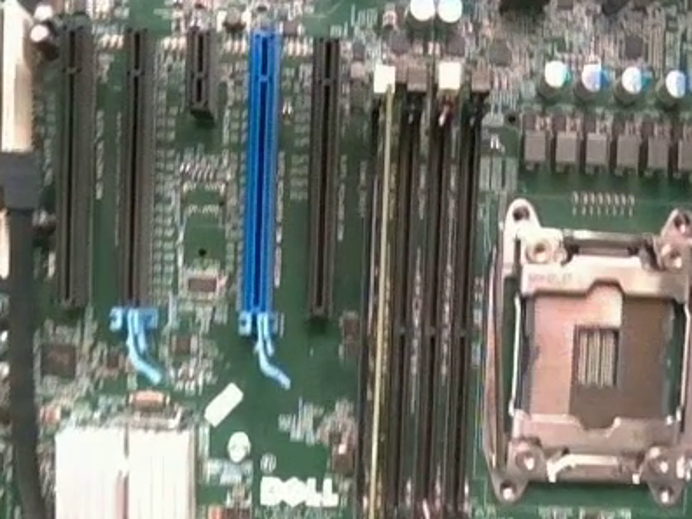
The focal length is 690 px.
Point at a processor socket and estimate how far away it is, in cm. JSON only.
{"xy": [595, 366], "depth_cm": 23.4}
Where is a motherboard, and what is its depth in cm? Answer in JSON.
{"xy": [388, 273], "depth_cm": 23.1}
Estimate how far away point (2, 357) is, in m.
0.23
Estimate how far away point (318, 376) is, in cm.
23.4
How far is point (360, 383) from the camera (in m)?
0.23
